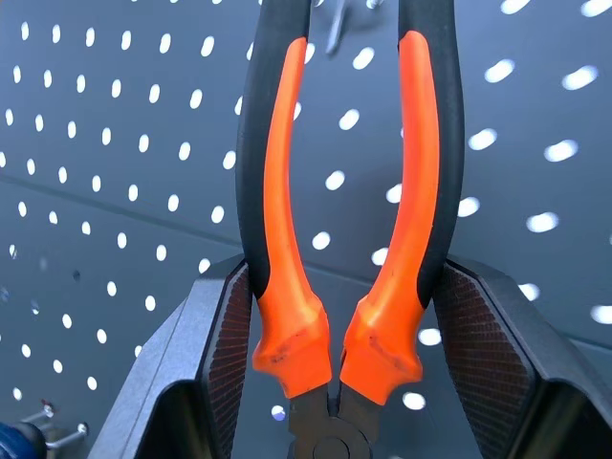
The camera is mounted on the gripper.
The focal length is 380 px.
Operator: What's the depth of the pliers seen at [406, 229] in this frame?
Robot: approximately 8.2 centimetres
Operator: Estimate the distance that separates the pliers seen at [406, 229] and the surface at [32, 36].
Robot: approximately 22.9 centimetres
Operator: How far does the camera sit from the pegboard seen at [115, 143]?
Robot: approximately 18.5 centimetres
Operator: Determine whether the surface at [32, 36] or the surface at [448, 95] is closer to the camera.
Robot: the surface at [448, 95]
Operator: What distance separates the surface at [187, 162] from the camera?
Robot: approximately 17.2 centimetres
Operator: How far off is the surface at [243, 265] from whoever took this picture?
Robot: approximately 8.8 centimetres
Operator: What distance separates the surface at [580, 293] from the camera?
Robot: approximately 12.2 centimetres
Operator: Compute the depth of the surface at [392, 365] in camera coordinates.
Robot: approximately 8.5 centimetres
